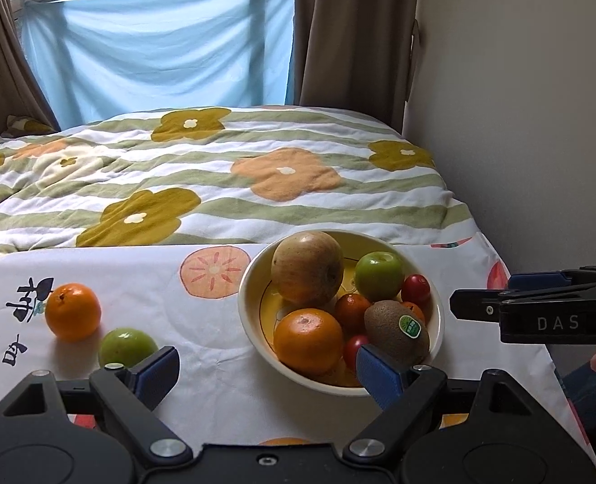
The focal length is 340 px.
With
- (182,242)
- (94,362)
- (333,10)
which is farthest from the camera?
(333,10)

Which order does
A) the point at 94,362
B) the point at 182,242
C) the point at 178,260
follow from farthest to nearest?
the point at 182,242
the point at 178,260
the point at 94,362

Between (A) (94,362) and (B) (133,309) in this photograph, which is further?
(B) (133,309)

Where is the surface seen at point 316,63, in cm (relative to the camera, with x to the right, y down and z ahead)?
(9.4, -76.7, 130.3)

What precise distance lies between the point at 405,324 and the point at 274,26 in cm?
150.9

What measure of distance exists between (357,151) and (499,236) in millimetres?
524

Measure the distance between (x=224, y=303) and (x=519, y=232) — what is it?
0.88 m

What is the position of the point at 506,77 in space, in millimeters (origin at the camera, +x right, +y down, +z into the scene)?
(628, -502, 777)

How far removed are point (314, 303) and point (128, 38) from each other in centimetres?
154.2

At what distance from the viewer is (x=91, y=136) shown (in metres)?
1.03

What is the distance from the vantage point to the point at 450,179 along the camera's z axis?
45.57 inches

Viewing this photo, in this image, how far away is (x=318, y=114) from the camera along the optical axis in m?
1.18

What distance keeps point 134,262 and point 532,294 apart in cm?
38.9

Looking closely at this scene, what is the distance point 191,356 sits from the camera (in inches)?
11.23

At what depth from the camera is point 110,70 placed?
126.2 centimetres

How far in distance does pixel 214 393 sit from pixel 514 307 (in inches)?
9.34

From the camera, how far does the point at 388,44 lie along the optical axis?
49.79 inches

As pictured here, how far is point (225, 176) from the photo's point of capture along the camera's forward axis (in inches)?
33.99

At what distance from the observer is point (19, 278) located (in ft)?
1.07

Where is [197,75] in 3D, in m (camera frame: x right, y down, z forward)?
(-0.446, -0.790, 1.395)

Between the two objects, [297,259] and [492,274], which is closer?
[297,259]

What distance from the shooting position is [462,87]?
1.00m
